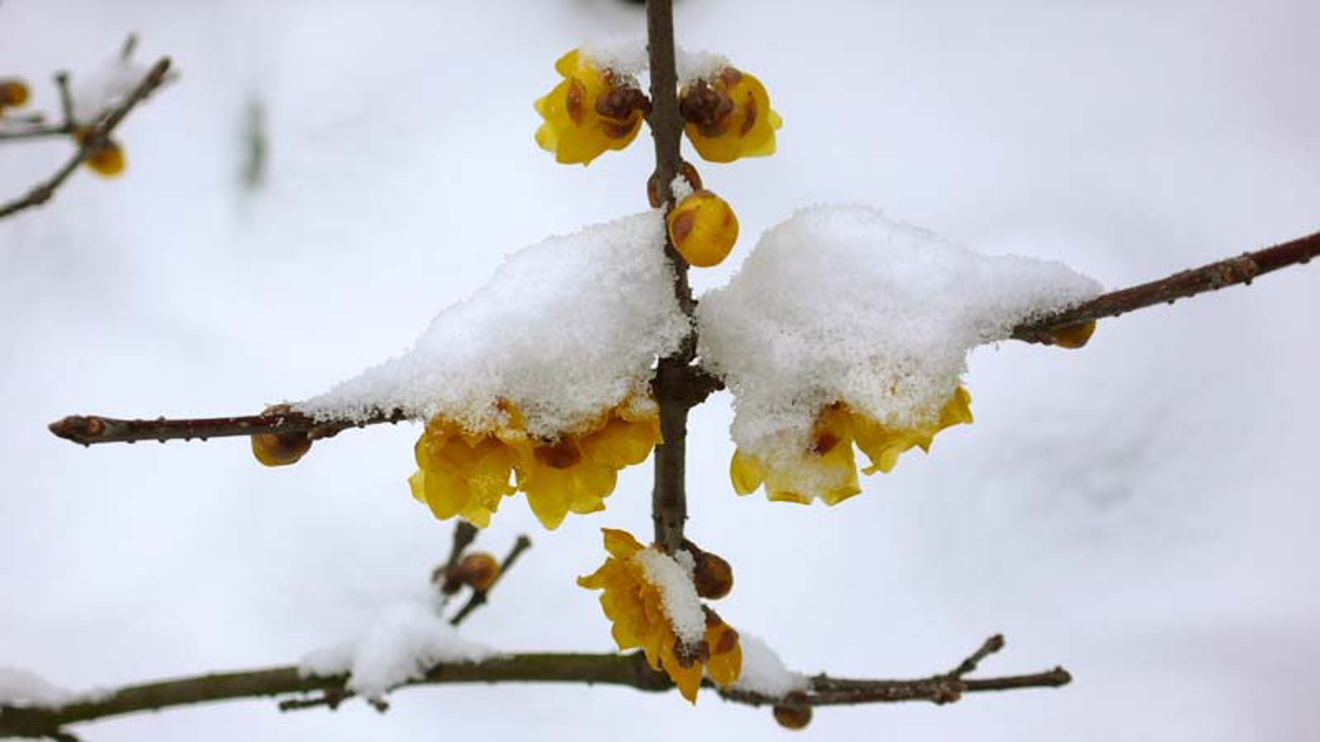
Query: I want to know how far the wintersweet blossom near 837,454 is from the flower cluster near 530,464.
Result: 4.7 cm.
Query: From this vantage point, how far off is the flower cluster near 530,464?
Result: 19.5 cm.
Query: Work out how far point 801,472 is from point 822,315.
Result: 2.4 cm.
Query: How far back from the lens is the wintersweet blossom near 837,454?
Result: 19.7 cm.
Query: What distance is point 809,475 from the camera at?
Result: 19.6 cm.
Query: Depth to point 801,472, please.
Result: 19.6 cm.
